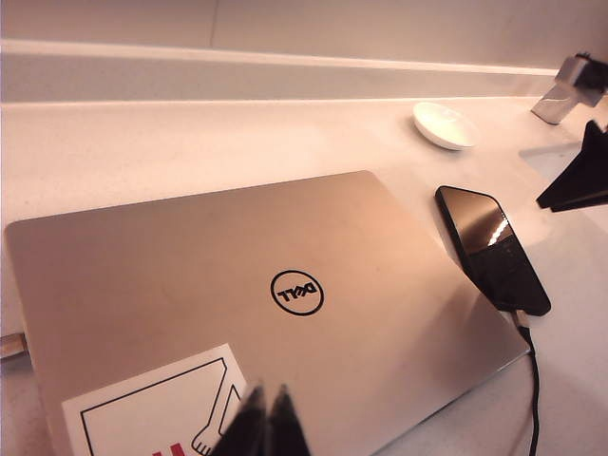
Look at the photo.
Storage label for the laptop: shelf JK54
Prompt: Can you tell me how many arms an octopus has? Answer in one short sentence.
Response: An octopus has eight arms.

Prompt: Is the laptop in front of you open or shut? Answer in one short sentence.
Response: The laptop is shut.

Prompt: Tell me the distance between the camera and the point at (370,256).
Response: 361 millimeters

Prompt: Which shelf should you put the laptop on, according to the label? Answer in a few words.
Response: Shelf JK54

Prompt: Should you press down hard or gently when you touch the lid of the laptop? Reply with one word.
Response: Gently

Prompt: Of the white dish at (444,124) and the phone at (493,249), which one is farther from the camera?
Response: The white dish

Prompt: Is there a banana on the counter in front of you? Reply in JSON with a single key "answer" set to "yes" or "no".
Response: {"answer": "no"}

